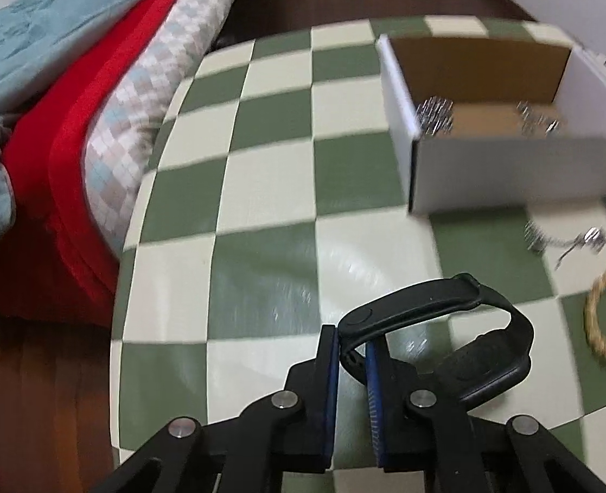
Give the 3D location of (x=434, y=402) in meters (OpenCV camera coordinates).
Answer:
(0.031, 0.038, 0.069)

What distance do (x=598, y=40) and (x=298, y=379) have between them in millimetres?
1320

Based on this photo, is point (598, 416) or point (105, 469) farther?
point (105, 469)

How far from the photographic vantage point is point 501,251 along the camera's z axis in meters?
0.18

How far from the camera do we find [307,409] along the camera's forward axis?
76 millimetres

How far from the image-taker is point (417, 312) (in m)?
0.11

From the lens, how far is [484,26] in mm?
314

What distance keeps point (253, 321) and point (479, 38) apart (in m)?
0.26

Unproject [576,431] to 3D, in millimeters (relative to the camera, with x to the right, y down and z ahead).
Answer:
(152, 109, 119)

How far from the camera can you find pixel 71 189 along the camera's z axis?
30.1 centimetres

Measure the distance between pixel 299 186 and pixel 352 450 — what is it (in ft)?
0.58

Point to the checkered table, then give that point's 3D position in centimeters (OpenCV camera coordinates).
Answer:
(266, 183), at (-2.8, -4.8, 24.9)

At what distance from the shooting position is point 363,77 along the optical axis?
0.954 feet

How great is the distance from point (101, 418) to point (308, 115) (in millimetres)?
826

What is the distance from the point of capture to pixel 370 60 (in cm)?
30.4

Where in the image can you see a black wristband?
[456, 313]

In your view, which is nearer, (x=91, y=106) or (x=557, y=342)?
(x=557, y=342)

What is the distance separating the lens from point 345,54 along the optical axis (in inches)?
12.56

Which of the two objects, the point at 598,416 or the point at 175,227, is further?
the point at 175,227
